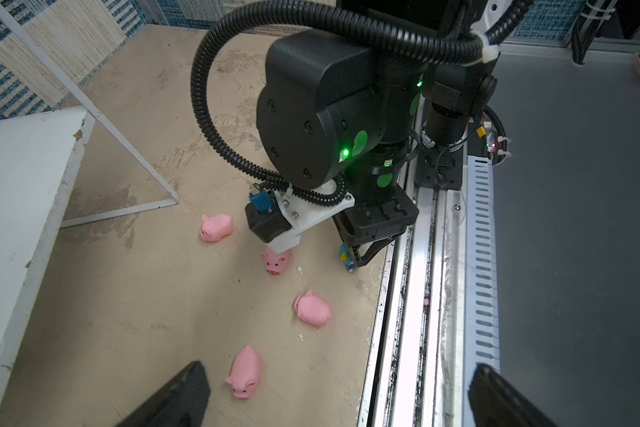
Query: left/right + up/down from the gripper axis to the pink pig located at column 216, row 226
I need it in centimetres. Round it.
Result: Left 17 centimeters and down 8 centimeters.
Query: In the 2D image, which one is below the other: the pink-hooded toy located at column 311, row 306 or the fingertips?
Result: The fingertips.
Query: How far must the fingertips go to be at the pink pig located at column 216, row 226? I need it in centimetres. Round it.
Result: 33 centimeters.
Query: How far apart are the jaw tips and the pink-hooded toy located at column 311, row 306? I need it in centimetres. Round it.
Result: 22 centimeters.
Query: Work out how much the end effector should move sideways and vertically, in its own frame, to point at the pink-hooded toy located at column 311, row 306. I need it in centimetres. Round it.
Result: Left 3 centimeters and down 13 centimeters.
